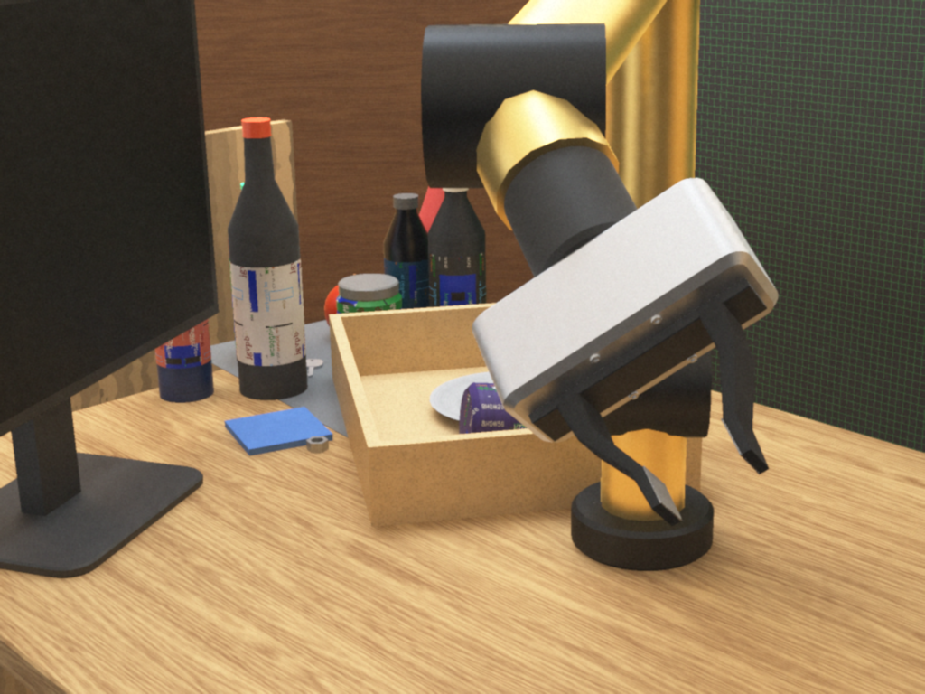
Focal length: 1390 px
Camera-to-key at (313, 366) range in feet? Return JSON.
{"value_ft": 5.3}
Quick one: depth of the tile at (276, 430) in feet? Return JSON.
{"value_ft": 4.6}
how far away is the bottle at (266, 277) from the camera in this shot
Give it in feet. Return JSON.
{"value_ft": 4.8}
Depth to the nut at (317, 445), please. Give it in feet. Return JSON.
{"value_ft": 4.5}
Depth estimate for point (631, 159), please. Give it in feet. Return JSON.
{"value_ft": 3.5}
